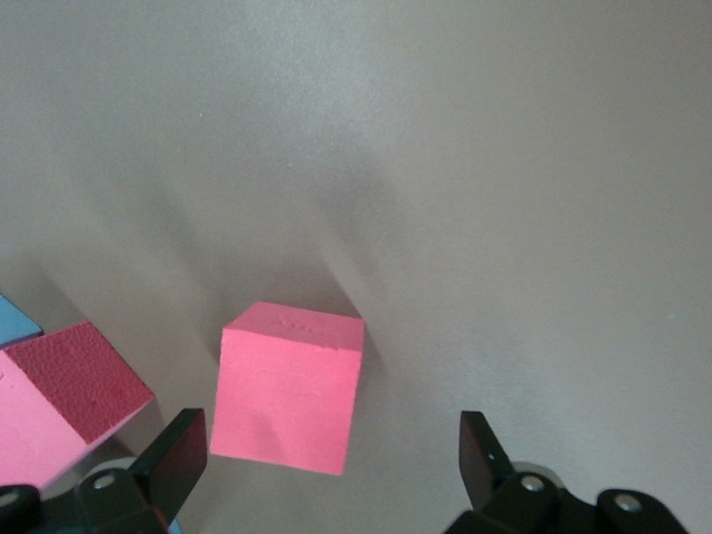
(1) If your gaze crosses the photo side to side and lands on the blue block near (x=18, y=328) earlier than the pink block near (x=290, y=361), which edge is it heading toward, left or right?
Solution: right
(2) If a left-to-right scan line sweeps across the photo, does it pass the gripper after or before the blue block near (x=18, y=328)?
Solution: after
